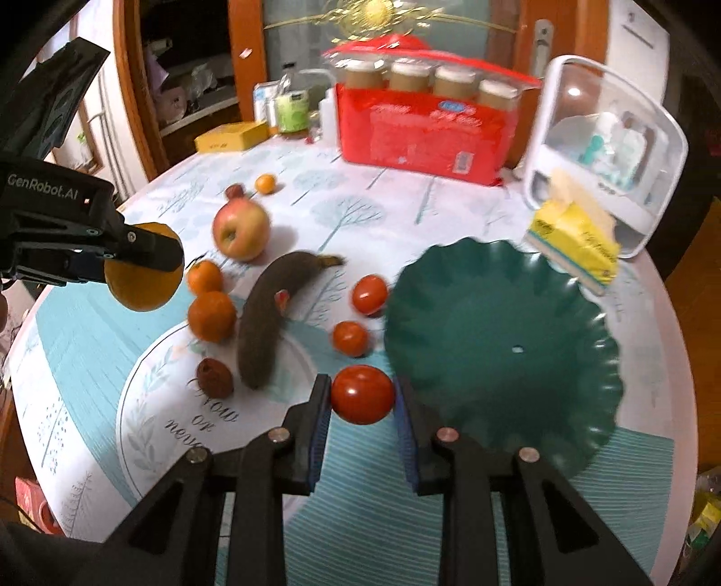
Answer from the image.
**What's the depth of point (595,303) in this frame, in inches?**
8.6 in

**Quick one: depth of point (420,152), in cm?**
38.7 cm

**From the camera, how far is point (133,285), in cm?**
11.2 cm

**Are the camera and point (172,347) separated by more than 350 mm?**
No

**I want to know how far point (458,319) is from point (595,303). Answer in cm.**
16.8 cm

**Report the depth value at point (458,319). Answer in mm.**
235 mm

